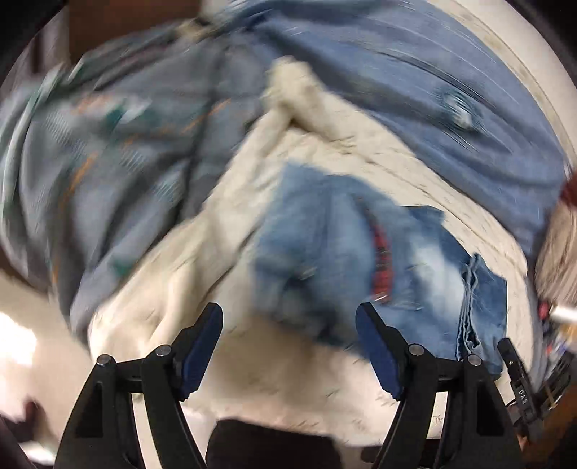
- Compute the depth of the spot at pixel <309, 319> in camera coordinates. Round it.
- About 17 centimetres.
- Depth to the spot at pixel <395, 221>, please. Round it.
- About 24 centimetres.
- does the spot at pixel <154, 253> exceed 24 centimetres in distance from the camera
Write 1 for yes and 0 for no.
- 0
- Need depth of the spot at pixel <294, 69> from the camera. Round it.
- About 25 centimetres.
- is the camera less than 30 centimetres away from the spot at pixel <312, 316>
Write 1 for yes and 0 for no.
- 1
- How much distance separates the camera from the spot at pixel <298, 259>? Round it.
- About 17 centimetres.
